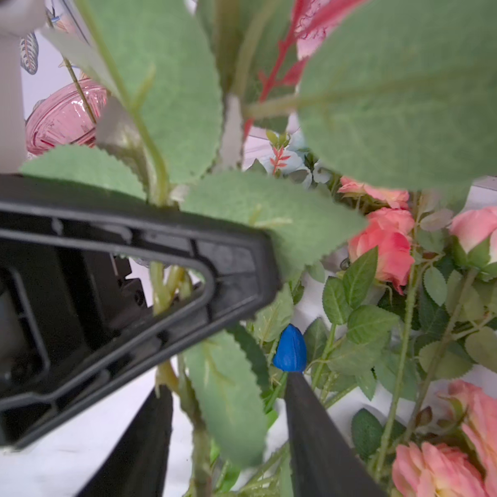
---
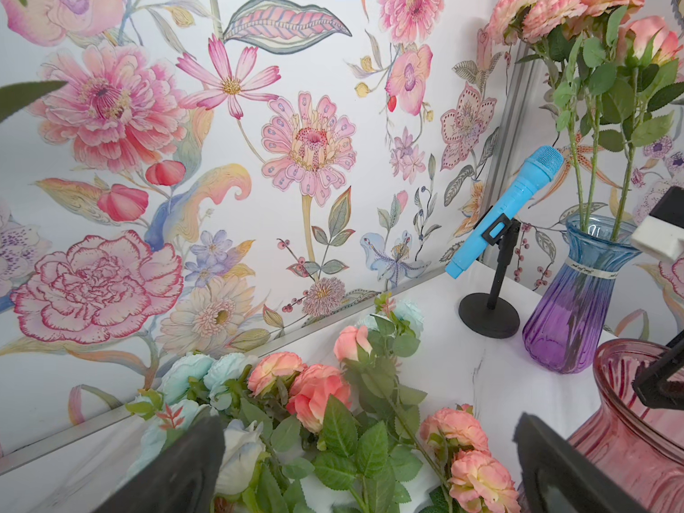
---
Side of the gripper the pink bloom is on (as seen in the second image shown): left
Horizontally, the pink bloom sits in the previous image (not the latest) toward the right.
